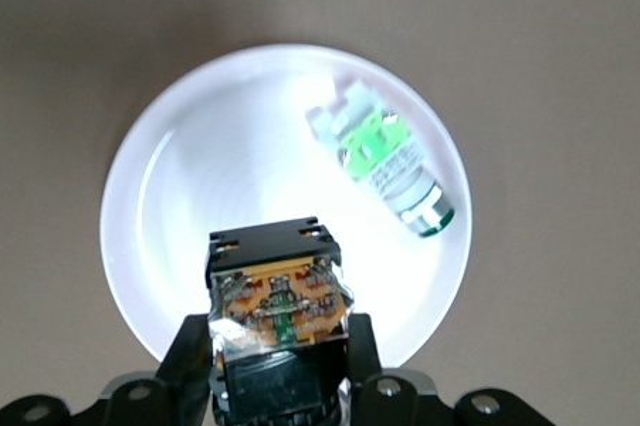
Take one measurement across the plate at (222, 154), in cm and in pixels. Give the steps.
Actual size: about 18.1 cm
Edge pixels: (103, 199), (470, 208)
Apparent size = sqrt((470 - 103)^2 + (208 - 199)^2) = 367 px
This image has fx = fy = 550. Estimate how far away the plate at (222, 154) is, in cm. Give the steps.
Distance = focal length * actual size / apparent size = 550 * 18.1 / 367 = 27.1 cm
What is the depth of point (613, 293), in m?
0.316
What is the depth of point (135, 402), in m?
0.112
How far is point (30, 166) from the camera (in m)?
0.270
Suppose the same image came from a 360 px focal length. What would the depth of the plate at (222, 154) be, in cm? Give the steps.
Distance = focal length * actual size / apparent size = 360 * 18.1 / 367 = 17.8 cm
